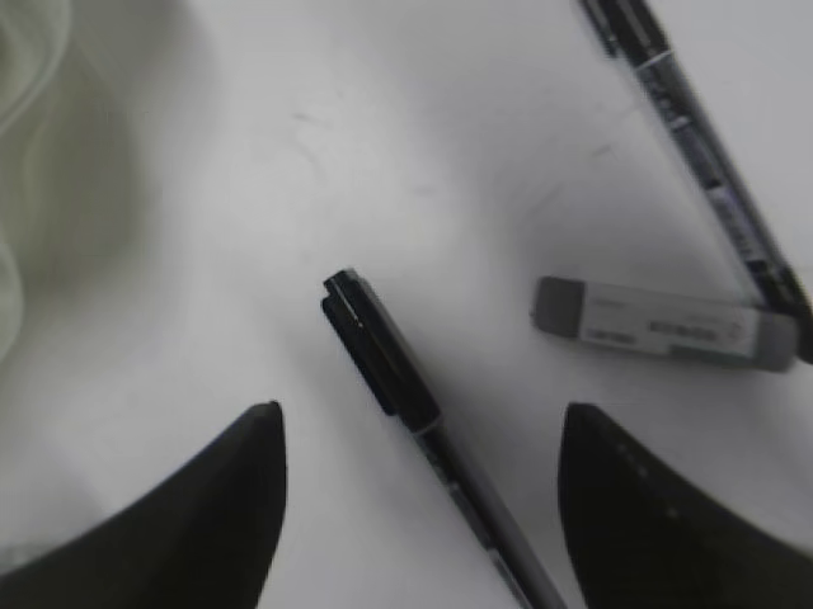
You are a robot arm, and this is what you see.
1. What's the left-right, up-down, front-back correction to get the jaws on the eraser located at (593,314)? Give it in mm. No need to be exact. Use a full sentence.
Your fingertips get to the eraser located at (593,314) if you move the hand 46mm right, 10mm up and 50mm forward.
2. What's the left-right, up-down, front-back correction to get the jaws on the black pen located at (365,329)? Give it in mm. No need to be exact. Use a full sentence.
Your fingertips get to the black pen located at (365,329) if you move the hand 14mm left, 3mm up and 55mm forward.
